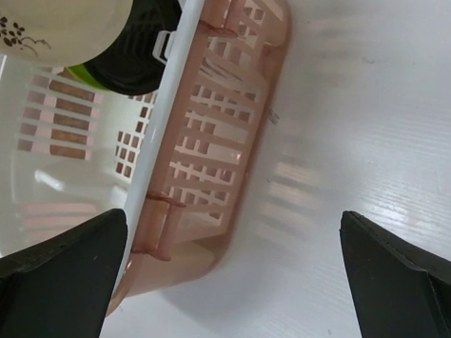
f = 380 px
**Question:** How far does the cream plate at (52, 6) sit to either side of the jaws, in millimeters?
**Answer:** Around 162 millimeters left.

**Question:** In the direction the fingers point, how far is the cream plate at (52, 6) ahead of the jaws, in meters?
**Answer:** Around 0.230 meters forward.

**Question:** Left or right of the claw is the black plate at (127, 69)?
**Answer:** My answer: left.

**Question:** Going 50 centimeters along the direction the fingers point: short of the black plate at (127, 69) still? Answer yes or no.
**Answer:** no

